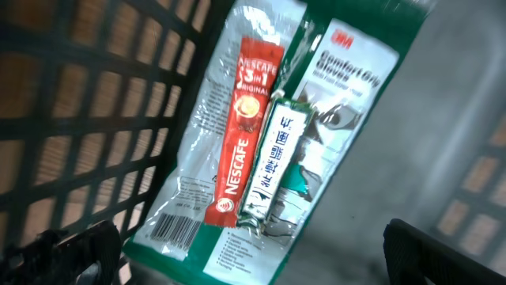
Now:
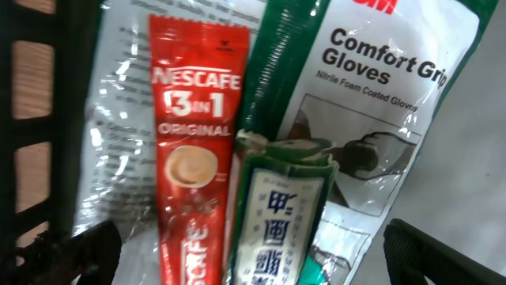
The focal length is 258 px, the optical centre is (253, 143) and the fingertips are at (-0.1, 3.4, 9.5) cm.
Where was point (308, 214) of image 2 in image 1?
[298, 132]
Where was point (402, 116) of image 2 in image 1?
[354, 99]
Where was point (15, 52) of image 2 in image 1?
[185, 43]
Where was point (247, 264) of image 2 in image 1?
[267, 151]
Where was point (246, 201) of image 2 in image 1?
[271, 119]
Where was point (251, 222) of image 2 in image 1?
[271, 129]
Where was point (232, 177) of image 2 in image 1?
[265, 113]
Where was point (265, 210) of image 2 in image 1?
[278, 125]
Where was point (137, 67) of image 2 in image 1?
[232, 58]
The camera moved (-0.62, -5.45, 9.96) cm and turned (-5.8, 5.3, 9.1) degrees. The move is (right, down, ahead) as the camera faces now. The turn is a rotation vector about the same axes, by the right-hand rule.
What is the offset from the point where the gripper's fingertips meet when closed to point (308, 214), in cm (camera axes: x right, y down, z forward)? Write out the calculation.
In image 1: (298, 132)
Lens distortion: small
Without the rotation = (298, 132) rotated by (5.8, -5.3, -9.1) degrees = (270, 101)
Parallax in y = 101 - 214 = -113 px
Pixels from centre = 101 - 143 = -42 px
Depth = (focal length * move down - pixels from centre * move ahead) / parallax = (258 * (-5.45) - (-42) * 9.96) / (-113) = (-1406.1 - (-418.32)) / (-113) = -987.78 / (-113) = 8.7 cm
Right of the camera = (x - centre x) * depth / focal length = (308 - 253) * 8.7 / 258 = 1.9 cm
Down from the camera = (y - centre y) * depth / focal length = (214 - 143) * 8.7 / 258 = 2.4 cm
From the fingertips = (right, down, depth) - fingertips = (1.9, 2.4, 8.7) - (-0.1, 3.4, 9.5) = (2.0, -1.0, -0.8) cm
Between the fingers? maybe
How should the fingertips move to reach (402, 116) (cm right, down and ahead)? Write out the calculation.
In image 1: (354, 99)
Lens distortion: small
Without the rotation = (354, 99) rotated by (5.8, -5.3, -9.1) degrees = (319, 60)
Parallax in x = 319 - 402 = -83 px
Pixels from centre = 319 - 253 = 66 px
Depth = (focal length * move right - pixels from centre * move ahead) / parallax = (258 * (-0.62) - 66 * 9.96) / (-83) = (-159.96 - 657.36) / (-83) = -817.32 / (-83) = 9.8 cm
Right of the camera = (x - centre x) * depth / focal length = (402 - 253) * 9.8 / 258 = 5.7 cm
Down from the camera = (y - centre y) * depth / focal length = (116 - 143) * 9.8 / 258 = -1.0 cm
From the fingertips = (right, down, depth) - fingertips = (5.7, -1.0, 9.8) - (-0.1, 3.4, 9.5) = (5.8, -4.4, 0.3) cm
Between the fingers? no
